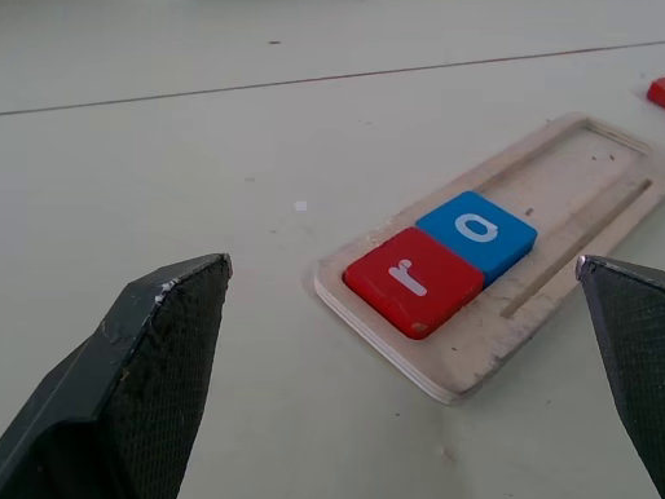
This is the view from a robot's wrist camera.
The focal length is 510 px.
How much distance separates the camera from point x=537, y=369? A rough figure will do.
14 cm.
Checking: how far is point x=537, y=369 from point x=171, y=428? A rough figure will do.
10 cm.
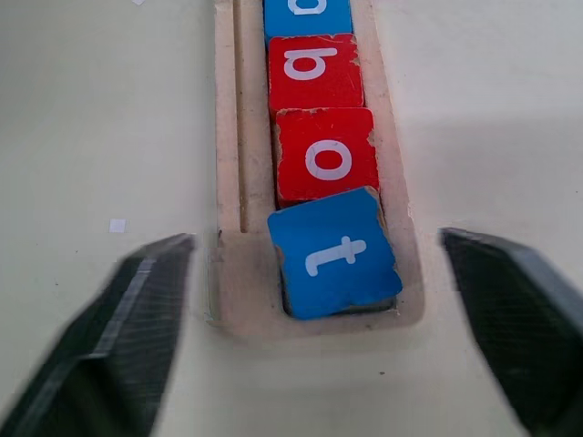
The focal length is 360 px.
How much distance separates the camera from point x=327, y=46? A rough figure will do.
12 cm.
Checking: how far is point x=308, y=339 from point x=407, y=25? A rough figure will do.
12 cm.
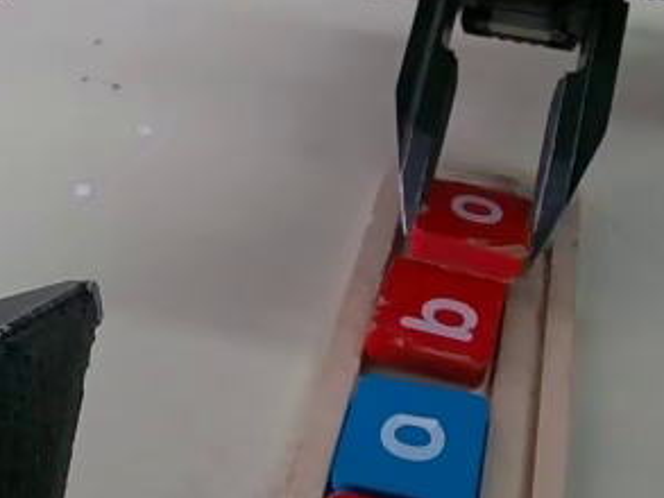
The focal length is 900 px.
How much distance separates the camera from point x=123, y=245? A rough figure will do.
25 cm.
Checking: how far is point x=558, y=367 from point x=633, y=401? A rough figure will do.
2 cm.
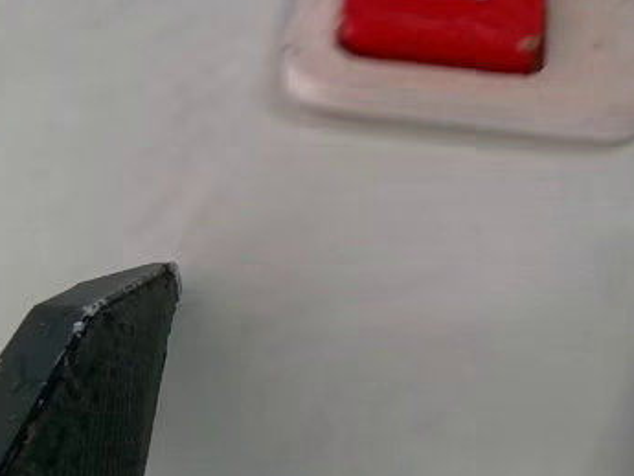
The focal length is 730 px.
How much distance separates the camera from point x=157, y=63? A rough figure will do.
12 cm.
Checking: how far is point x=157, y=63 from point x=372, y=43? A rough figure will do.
4 cm.
